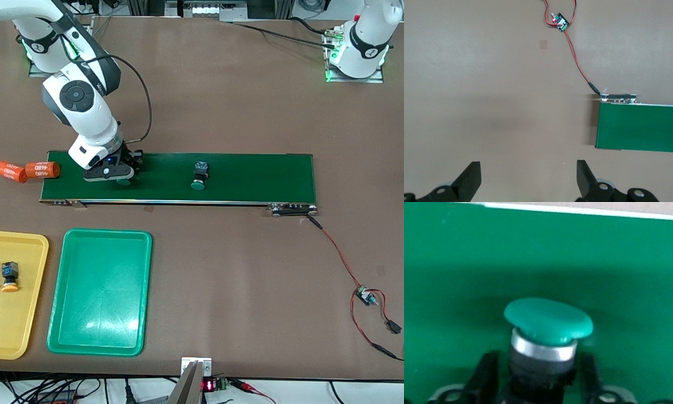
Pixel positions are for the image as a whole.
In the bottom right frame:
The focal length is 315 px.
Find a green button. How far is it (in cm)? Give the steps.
Pixel: (546, 330)
Opposite edges: (503, 311), (591, 333)
Apparent span = √((591 − 503)² + (333 − 311)²) = 91 px
Real span ≈ 3.8 cm
Distance = focal length × real span ÷ apparent span = 315 × 3.8 ÷ 91 = 13.2 cm
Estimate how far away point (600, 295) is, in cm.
15.0
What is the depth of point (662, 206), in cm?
21.4
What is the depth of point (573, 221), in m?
0.148
